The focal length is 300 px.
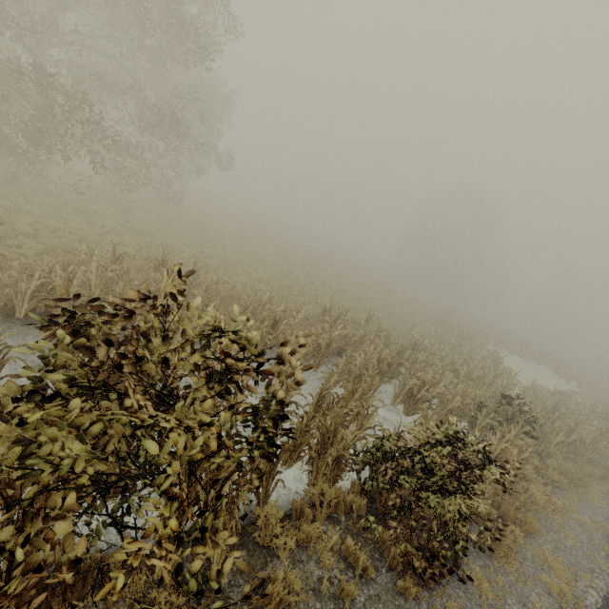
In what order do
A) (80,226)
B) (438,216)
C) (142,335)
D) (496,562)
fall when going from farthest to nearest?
(438,216) > (80,226) > (496,562) > (142,335)

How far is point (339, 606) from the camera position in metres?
4.38

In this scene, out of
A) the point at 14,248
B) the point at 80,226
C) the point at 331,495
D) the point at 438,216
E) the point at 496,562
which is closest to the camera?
the point at 331,495

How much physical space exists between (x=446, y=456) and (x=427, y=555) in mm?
1581

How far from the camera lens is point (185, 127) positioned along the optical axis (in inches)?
688

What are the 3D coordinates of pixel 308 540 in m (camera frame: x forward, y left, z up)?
(5.06, -0.07, -3.91)

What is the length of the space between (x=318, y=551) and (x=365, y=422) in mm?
3522

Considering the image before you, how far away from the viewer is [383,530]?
18.6 feet

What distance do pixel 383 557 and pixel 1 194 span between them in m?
17.9

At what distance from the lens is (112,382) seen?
3.04 meters

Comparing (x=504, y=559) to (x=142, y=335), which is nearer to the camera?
(x=142, y=335)

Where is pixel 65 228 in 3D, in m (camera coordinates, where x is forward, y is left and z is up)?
(12.66, 9.95, 3.14)

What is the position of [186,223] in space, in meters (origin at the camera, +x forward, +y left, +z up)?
(22.77, 8.86, 6.08)

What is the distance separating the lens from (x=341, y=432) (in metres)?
6.27

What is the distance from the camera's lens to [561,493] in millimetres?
10086

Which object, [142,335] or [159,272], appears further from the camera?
[159,272]

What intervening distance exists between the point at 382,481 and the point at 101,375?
5658 mm

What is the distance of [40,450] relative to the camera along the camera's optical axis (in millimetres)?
2445

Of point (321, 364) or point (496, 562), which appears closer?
point (496, 562)

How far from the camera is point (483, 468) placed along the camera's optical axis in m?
5.53
